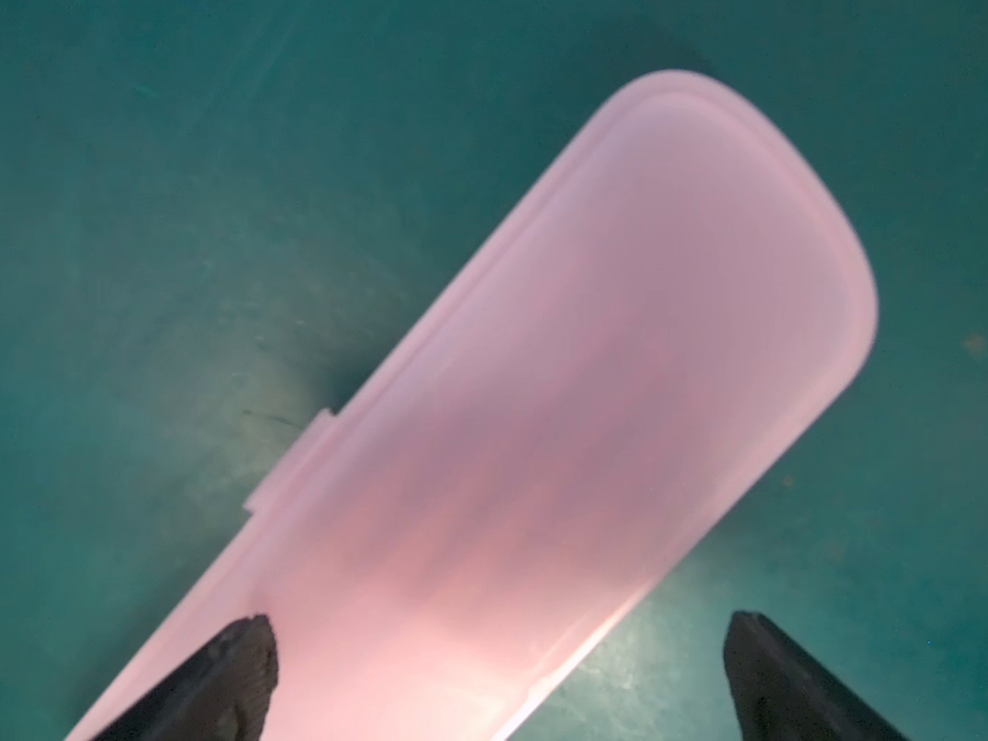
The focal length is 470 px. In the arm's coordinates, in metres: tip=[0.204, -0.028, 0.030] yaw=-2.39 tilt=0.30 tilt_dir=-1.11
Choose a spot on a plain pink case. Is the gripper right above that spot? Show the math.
Plain pink case: pixel (648, 331)
Going straight down, the gripper lands at: (496, 572)
Offset right in the picture ≈ 0.034 m
Offset up in the picture ≈ 0.054 m
Picture right, in the arm's axes = (cos(yaw), sin(yaw)) = (cos(-2.39), sin(-2.39)) = (-0.731, -0.683)
Picture up, in the arm's axes = (-sin(yaw), cos(yaw)) = (0.683, -0.731)
Move = offset right · picture right + offset up · picture up = 0.034 · (-0.731, -0.683) + 0.054 · (0.683, -0.731) = (0.012, -0.063) m
Target = tip + move = (0.204, -0.028) + (0.012, -0.063) = (0.216, -0.091) m
Length of the move = √(0.012² + (-0.063)²) = 0.064 m
Lined up (within 0.02 m)? 0.064 ≥ 0.02, so no
